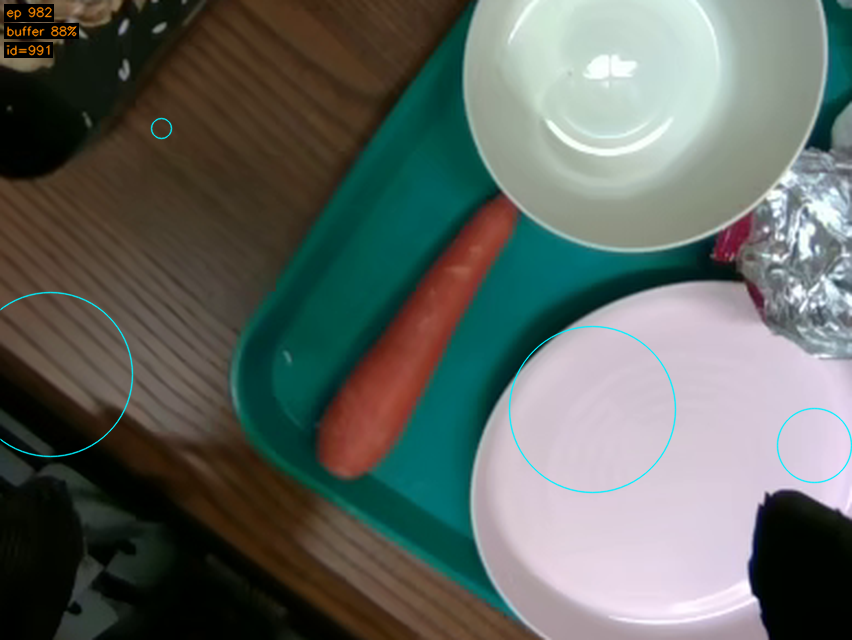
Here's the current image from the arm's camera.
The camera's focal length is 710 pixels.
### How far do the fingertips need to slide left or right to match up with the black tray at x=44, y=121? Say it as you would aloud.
left: fifteen centimetres

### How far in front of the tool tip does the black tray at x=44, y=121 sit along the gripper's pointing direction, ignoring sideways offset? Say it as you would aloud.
twenty-one centimetres

